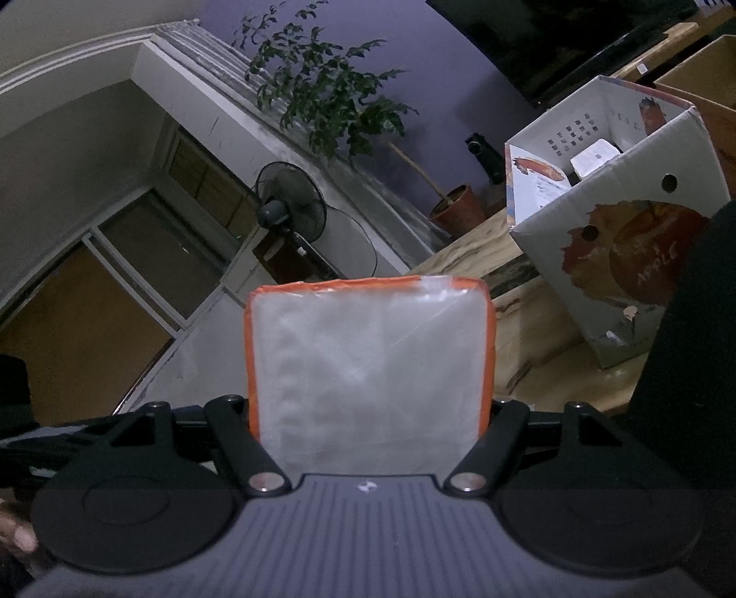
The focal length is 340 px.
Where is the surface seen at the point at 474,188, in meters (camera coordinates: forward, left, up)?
(1.799, -0.578, 0.635)

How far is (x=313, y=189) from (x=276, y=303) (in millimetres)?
1603

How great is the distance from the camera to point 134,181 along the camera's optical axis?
2682 millimetres

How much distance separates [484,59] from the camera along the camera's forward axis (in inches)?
51.83

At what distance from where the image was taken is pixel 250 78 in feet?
5.01

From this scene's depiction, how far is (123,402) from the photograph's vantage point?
2.10 metres

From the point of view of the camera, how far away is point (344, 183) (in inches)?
68.66

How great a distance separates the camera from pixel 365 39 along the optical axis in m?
1.43

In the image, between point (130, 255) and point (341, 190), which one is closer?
point (341, 190)

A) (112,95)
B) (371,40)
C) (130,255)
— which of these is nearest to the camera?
(371,40)

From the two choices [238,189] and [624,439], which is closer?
[624,439]

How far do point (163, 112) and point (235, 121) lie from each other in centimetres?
140.3

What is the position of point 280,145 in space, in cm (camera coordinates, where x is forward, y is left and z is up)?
(167.3, 48.7, 84.2)

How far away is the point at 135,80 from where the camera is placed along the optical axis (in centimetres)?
149.5

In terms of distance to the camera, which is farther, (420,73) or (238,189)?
(238,189)

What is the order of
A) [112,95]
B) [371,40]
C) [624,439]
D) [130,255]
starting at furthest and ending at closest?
[130,255] > [112,95] > [371,40] > [624,439]

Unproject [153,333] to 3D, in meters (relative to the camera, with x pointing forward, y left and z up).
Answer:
(2.488, 1.837, -0.272)

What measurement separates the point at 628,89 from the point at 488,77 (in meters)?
1.43

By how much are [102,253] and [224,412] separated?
3.36m

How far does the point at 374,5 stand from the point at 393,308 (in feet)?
6.35

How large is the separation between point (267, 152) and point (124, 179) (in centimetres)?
213.9

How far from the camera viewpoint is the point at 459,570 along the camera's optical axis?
3.7 cm

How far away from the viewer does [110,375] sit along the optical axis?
214.4cm
